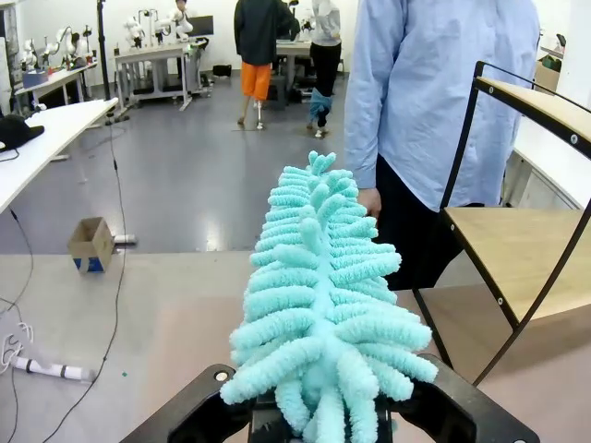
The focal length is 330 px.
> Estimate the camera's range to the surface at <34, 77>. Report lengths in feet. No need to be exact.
8 ft
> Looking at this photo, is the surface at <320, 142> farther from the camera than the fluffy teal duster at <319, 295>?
Yes
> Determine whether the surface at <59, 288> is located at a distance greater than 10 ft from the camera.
No
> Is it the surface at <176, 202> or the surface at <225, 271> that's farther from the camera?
The surface at <176, 202>
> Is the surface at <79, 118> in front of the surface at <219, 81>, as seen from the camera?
Yes
